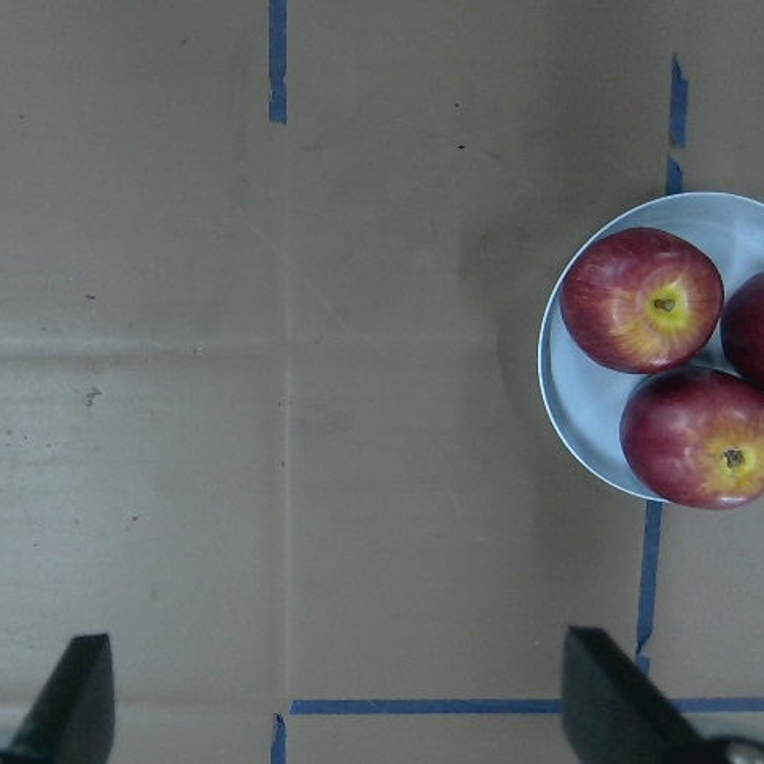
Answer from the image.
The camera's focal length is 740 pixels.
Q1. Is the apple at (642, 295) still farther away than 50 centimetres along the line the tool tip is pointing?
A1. No

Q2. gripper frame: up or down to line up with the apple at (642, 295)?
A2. Up

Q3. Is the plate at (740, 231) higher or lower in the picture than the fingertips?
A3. Higher

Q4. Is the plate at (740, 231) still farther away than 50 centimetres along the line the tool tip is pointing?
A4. No

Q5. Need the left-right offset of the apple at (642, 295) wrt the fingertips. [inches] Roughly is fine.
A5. 7 inches right

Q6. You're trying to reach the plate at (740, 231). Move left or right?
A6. Right

